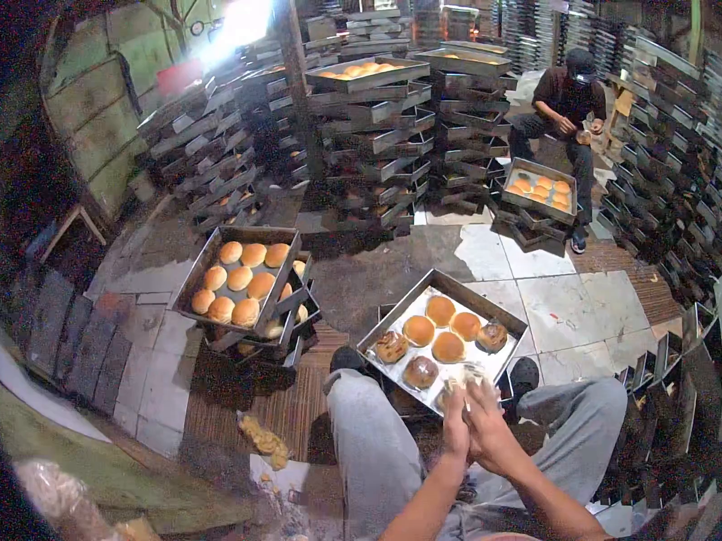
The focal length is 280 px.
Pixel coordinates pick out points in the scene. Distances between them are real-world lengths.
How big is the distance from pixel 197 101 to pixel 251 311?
984mm

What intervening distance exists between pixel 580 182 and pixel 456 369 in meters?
1.380

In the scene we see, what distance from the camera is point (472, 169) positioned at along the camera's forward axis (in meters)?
1.307

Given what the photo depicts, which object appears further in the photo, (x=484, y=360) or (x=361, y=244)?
(x=361, y=244)

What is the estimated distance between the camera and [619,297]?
0.940m

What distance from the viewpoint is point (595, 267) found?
3.572 feet

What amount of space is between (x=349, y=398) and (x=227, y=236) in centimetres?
84.7

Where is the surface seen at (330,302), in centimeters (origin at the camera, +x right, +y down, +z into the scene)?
(-14.2, 14.9, 127.6)

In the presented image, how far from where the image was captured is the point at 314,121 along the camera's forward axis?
1.265m

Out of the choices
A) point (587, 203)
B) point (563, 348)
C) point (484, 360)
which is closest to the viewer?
point (484, 360)

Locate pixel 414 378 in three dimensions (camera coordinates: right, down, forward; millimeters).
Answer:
(151, 320, 763)

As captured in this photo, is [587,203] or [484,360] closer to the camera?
[484,360]

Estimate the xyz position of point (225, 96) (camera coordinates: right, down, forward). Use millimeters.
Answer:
(-741, -906, 1129)

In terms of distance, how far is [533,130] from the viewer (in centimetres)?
133.2

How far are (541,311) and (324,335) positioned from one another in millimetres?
976

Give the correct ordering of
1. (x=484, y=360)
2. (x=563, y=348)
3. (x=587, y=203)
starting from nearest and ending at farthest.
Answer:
(x=484, y=360)
(x=563, y=348)
(x=587, y=203)

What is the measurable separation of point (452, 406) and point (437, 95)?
3.847 feet

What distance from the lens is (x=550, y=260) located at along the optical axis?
118.1 cm

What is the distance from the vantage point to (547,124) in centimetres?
125.7

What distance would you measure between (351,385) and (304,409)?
577 mm

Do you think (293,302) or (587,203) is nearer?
(293,302)

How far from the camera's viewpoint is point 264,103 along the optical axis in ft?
4.403

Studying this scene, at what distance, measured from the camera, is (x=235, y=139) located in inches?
48.93
